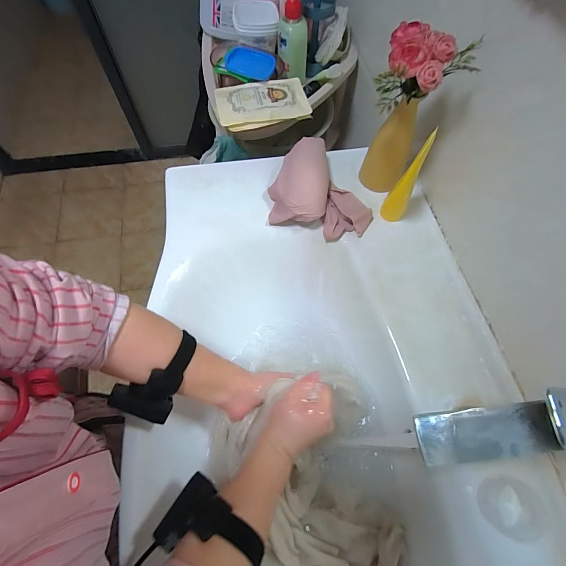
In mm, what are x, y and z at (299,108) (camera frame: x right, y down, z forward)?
(31, -329, 586)

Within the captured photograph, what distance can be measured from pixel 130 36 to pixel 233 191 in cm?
170.1

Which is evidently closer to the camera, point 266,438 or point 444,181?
point 266,438

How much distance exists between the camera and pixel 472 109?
433 millimetres

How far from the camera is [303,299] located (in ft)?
1.808

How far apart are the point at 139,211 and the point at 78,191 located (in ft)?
1.358

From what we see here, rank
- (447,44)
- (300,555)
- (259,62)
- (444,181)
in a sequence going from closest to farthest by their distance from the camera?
(447,44)
(300,555)
(444,181)
(259,62)

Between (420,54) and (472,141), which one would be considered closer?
(420,54)

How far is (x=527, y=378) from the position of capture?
396 mm

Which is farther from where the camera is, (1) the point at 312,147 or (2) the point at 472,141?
(1) the point at 312,147

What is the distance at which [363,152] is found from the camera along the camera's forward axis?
0.584 metres

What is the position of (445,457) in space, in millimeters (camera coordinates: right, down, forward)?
(136, 147, 260)

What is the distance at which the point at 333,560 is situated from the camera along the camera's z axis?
40.9 cm

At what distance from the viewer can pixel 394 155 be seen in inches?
21.06

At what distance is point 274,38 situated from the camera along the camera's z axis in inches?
25.96

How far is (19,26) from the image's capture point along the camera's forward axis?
173.9cm

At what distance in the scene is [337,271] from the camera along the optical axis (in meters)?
0.536

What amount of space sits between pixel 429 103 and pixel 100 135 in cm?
192.7

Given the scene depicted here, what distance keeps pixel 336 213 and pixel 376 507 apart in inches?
17.44

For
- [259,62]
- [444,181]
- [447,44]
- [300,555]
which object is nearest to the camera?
[447,44]

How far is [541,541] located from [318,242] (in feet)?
1.523

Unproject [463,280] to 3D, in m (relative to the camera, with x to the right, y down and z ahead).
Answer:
(0.278, -0.003, 0.477)

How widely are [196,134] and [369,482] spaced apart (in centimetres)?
109.8
